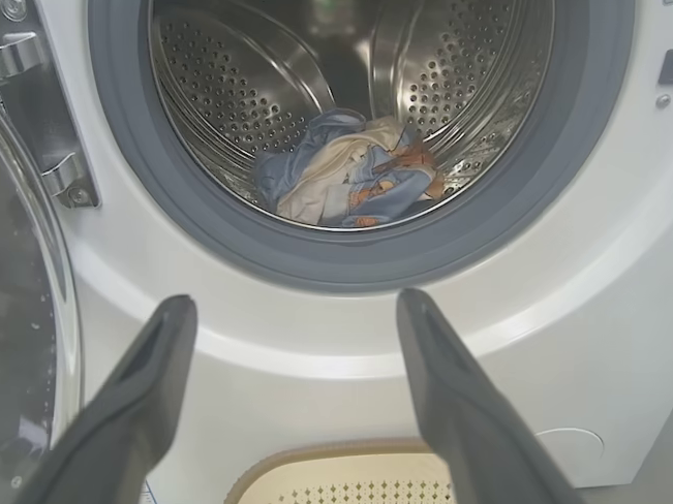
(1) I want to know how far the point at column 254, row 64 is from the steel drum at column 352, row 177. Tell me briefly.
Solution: Estimated: 8.7 inches.
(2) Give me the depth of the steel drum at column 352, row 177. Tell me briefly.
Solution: Maybe 19.6 inches.
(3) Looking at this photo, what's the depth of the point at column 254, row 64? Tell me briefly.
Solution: Close to 23.7 inches.
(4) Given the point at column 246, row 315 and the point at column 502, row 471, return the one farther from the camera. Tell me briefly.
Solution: The point at column 246, row 315, by depth.
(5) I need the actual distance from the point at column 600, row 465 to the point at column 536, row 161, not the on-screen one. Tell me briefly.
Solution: It comes to 13.7 inches.
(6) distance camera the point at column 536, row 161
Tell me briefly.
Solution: 13.9 inches.
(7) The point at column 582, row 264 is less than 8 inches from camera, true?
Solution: No
